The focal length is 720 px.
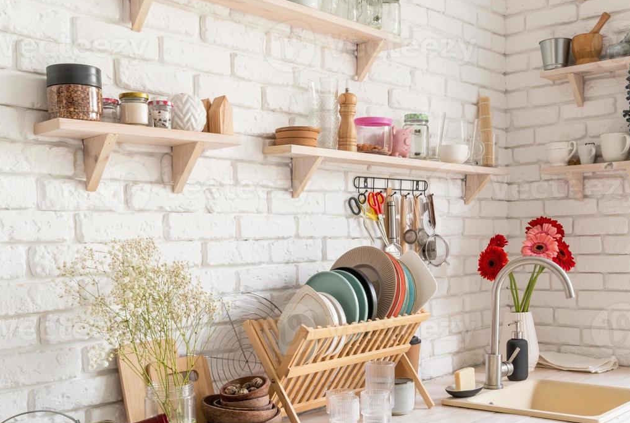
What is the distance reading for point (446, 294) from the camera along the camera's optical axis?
2677 mm

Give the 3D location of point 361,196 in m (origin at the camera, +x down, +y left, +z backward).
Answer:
(-0.05, -0.15, -2.34)

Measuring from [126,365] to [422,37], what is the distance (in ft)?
5.25

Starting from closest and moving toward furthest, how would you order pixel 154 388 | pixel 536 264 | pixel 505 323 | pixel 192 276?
pixel 154 388, pixel 192 276, pixel 536 264, pixel 505 323

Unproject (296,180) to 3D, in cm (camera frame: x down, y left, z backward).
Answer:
(-9, 5, -210)

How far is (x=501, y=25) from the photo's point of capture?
9.90 ft

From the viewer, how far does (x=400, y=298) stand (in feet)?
6.57

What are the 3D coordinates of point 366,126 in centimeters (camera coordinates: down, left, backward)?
(-27, -16, -225)

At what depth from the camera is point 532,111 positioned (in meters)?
2.95

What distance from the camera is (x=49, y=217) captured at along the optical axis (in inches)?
61.6

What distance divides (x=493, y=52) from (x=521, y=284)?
3.17 feet

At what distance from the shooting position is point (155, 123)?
1635mm

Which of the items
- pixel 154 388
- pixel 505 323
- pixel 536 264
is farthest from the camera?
pixel 505 323

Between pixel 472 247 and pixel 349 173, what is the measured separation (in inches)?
30.0

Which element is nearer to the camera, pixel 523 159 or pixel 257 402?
pixel 257 402

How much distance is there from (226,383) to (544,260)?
106cm

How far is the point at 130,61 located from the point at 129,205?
13.6 inches

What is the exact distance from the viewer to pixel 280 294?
2.06m

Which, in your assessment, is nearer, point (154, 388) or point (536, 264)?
point (154, 388)

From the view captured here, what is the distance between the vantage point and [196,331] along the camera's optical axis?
1.81 m

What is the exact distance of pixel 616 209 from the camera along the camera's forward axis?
107 inches

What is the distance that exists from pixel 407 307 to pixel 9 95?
1203mm
